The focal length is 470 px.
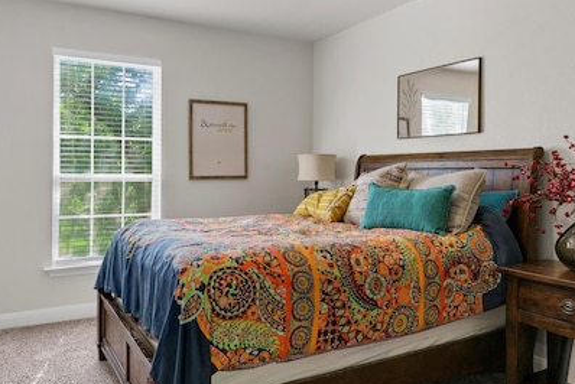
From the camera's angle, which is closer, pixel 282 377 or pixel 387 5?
pixel 282 377

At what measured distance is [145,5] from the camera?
3890 mm

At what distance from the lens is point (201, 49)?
14.8 feet

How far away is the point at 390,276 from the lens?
2.35m

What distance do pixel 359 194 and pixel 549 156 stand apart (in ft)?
4.07

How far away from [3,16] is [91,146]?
4.03ft

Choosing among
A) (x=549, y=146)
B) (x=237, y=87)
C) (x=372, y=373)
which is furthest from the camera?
(x=237, y=87)

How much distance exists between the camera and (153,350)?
2.13 m

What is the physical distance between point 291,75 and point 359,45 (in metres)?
0.85

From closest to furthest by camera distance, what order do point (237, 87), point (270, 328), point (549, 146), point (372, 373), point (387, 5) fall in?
point (270, 328)
point (372, 373)
point (549, 146)
point (387, 5)
point (237, 87)

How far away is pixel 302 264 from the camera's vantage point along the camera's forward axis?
2.12 meters

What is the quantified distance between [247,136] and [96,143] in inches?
57.6

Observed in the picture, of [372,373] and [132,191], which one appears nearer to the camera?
[372,373]

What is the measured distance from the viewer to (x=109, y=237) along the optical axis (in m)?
4.18

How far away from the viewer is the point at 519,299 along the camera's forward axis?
8.44ft

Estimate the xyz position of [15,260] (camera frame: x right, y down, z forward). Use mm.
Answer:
(-2199, 550, 3771)

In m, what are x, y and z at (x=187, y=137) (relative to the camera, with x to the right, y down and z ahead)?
(-0.96, -0.52, 4.45)

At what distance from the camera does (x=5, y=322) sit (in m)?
3.72

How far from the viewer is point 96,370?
2.98 meters

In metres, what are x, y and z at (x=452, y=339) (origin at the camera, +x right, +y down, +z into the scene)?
(0.89, 0.79, 2.65)

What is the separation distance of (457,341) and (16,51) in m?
3.81

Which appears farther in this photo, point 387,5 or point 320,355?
point 387,5

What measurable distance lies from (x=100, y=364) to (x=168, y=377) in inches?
60.9
